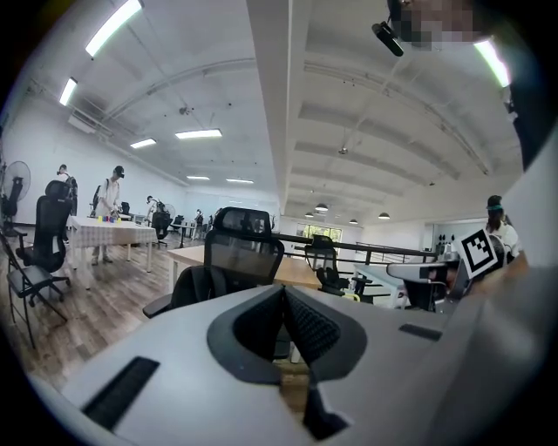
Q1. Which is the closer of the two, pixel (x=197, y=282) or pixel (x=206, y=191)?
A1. pixel (x=197, y=282)

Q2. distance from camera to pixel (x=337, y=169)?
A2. about 16.2 feet

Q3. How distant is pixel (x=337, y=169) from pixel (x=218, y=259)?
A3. about 18.0 feet

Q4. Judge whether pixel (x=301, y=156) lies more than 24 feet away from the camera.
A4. nope

